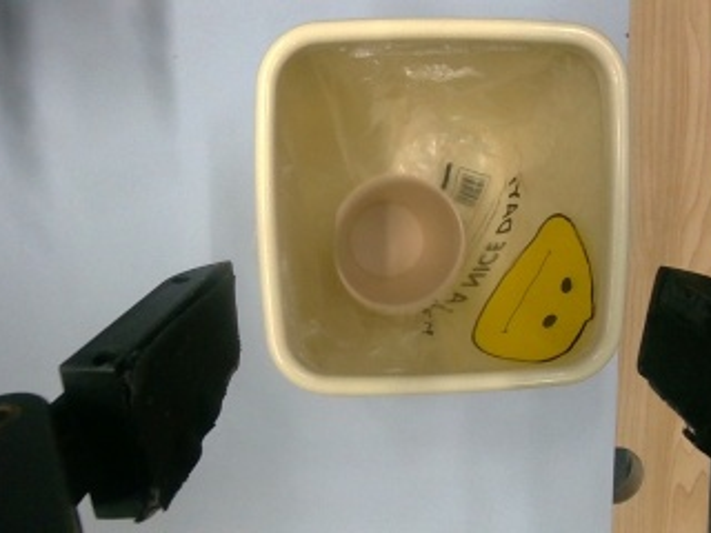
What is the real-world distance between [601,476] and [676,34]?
1.141ft

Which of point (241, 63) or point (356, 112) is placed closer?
point (356, 112)

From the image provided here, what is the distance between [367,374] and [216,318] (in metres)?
0.134

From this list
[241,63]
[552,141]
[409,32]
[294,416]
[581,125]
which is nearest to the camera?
[409,32]

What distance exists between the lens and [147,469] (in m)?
0.067

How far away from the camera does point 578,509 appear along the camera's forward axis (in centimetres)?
36.8

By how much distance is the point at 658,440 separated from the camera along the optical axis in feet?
1.256

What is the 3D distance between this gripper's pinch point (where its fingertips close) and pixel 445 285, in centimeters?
16.6

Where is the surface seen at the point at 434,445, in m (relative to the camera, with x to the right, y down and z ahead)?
(0.060, 0.136, 0.364)

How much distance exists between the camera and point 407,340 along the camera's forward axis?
25.4cm

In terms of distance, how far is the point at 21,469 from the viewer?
0.055 metres

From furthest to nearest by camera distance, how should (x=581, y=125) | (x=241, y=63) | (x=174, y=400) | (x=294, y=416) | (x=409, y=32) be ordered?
(x=294, y=416)
(x=241, y=63)
(x=581, y=125)
(x=409, y=32)
(x=174, y=400)

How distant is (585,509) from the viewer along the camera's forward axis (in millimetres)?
368

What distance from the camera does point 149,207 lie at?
347 millimetres

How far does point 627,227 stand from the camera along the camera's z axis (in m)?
0.203

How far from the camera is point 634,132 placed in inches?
14.07

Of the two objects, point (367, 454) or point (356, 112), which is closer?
point (356, 112)

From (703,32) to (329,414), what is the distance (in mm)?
409

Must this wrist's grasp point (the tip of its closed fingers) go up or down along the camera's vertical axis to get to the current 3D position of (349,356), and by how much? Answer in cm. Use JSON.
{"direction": "down", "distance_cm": 3.6}

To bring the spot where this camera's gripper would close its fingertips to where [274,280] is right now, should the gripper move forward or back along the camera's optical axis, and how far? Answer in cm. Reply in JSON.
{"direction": "forward", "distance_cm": 9.3}

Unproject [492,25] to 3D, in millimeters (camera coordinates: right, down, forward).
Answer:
(56, -99, 194)

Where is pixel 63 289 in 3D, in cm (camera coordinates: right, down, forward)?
(-20.4, 1.6, 35.3)

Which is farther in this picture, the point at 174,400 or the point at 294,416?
the point at 294,416

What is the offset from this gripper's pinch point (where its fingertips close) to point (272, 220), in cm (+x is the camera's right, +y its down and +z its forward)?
(-5.1, -2.5, 9.2)

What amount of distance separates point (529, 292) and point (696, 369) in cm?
19.2

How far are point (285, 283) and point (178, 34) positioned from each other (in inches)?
8.90

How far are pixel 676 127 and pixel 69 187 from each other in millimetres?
450
